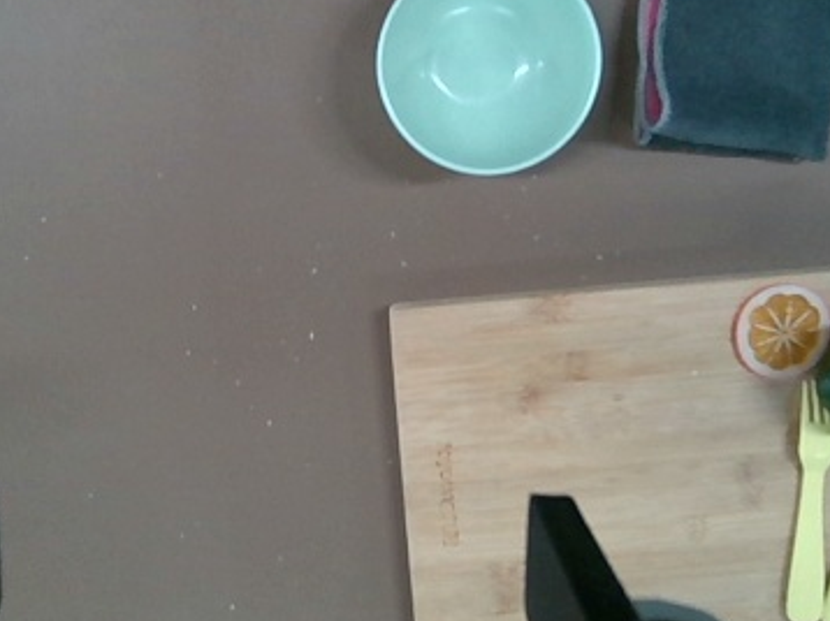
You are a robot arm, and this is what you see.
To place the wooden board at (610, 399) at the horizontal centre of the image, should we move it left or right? Left
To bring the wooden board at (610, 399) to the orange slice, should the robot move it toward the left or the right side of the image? Right
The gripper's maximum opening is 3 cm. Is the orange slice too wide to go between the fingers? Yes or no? Yes
